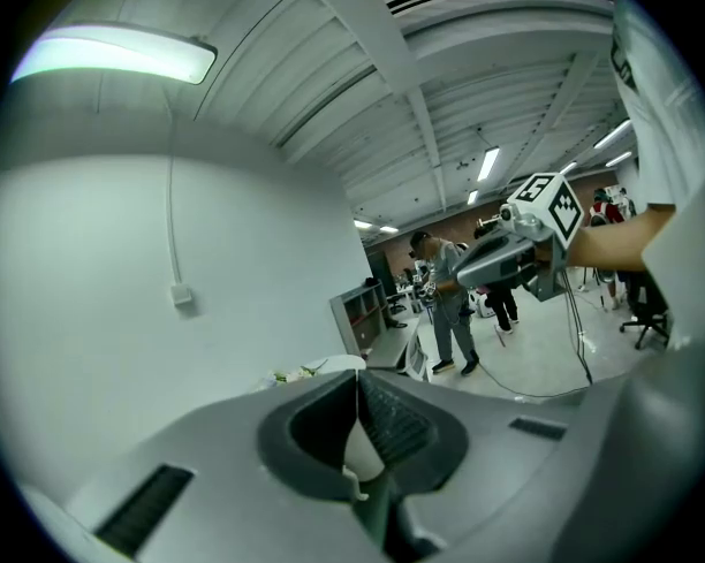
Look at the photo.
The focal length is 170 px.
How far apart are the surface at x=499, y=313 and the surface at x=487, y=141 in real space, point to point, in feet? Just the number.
8.7
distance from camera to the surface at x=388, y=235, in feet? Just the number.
15.7
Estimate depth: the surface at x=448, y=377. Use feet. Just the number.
5.4
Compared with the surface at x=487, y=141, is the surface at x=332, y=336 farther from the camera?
no
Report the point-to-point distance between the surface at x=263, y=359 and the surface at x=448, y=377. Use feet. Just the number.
6.1
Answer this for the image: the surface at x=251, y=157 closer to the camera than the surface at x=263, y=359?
no
